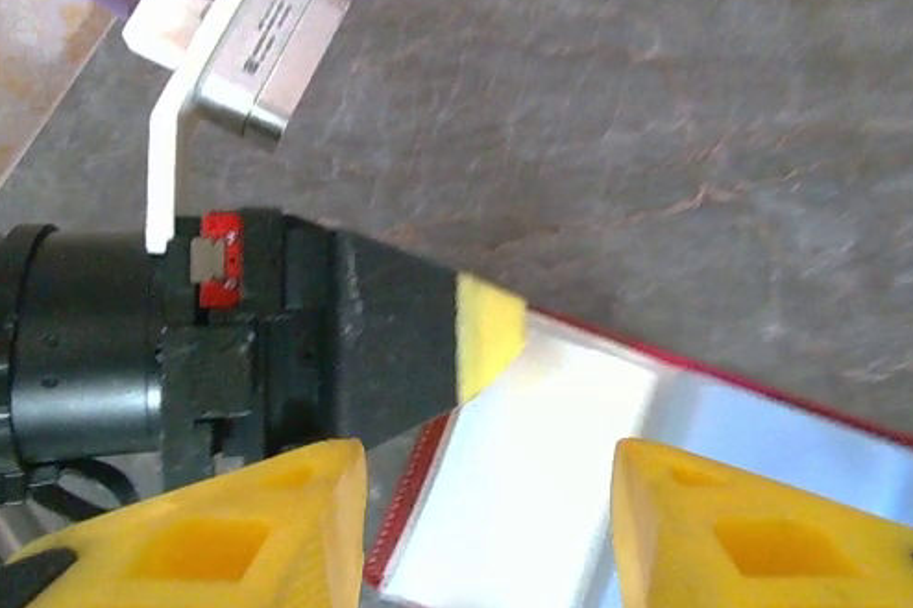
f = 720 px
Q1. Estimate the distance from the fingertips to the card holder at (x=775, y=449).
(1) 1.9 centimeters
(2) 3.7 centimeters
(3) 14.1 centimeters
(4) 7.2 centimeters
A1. (3) 14.1 centimeters

